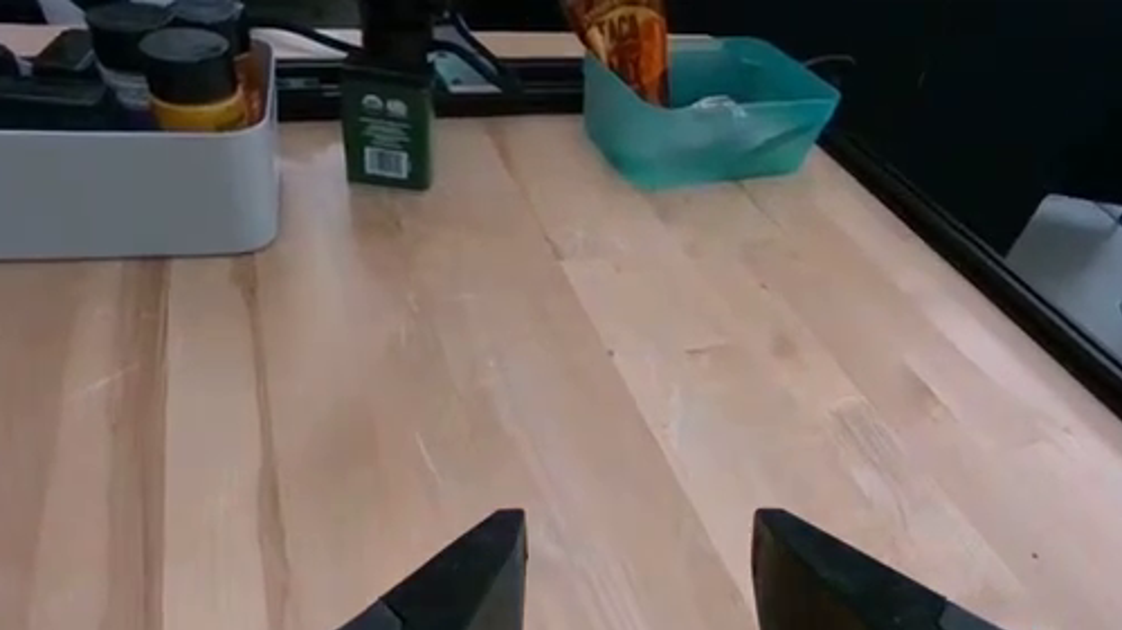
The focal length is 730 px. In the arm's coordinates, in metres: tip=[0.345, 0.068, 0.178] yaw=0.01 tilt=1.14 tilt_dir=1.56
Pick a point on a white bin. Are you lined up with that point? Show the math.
White bin: pixel (28, 194)
Spot straight below the gripper: below the image
Offset right in the image ≈ -0.296 m
Offset up in the image ≈ 0.285 m
Image right, in the arm's axes = (cos(yaw), sin(yaw)) = (cos(0.01), sin(0.01)) = (1.000, 0.010)
Image up, in the arm's axes = (-sin(yaw), cos(yaw)) = (-0.010, 1.000)
Move = offset right × image right + offset up × image up = -0.296 × (1.000, 0.010) + 0.285 × (-0.010, 1.000) = (-0.299, 0.282) m
Goal = tip + move = (0.345, 0.068) + (-0.299, 0.282) = (0.046, 0.350) m
Length of the move = √((-0.299)² + 0.282²) = 0.411 m
Lined up (within 0.02 m)? 0.411 ≥ 0.02, so no
